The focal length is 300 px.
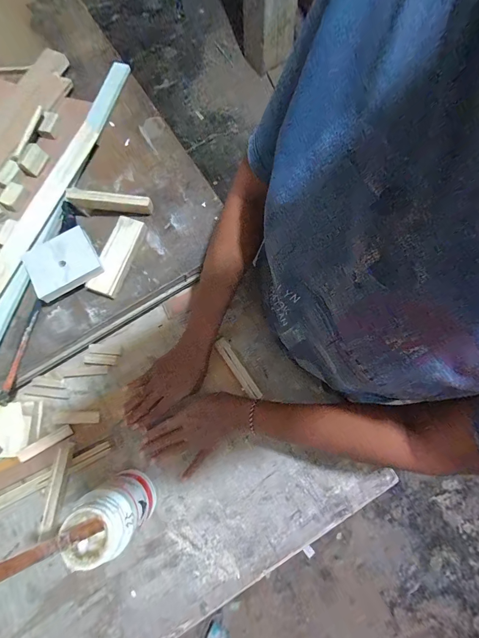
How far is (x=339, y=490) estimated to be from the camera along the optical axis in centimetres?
45.4

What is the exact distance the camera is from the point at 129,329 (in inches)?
20.43

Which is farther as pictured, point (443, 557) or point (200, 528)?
point (443, 557)

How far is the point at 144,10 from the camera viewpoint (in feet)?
6.374

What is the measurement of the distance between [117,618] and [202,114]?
2065 millimetres

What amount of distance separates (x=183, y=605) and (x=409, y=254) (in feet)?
1.768

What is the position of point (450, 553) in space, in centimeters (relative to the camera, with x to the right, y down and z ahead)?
(86.0, 95.4, 121.9)

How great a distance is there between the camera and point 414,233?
0.663ft

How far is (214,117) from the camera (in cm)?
173.0

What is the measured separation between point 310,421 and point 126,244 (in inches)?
15.17

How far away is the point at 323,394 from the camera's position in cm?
48.4

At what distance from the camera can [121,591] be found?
0.433 m

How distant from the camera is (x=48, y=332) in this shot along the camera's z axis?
47.4 cm

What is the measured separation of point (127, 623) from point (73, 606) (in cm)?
8.5

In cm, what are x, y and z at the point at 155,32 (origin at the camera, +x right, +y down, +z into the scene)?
(-54.2, -185.0, 192.8)

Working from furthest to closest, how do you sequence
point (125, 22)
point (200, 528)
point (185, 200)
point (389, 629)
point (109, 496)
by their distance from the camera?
point (125, 22)
point (389, 629)
point (185, 200)
point (200, 528)
point (109, 496)

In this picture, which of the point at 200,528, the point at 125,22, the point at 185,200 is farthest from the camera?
the point at 125,22

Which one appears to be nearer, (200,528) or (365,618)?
(200,528)

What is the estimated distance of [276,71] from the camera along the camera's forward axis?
180.8 centimetres

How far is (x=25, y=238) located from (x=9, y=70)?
402mm

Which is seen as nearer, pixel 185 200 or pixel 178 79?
pixel 185 200

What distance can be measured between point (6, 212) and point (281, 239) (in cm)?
48.2

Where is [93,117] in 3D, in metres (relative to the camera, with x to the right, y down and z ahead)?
(-0.260, -0.358, 0.532)
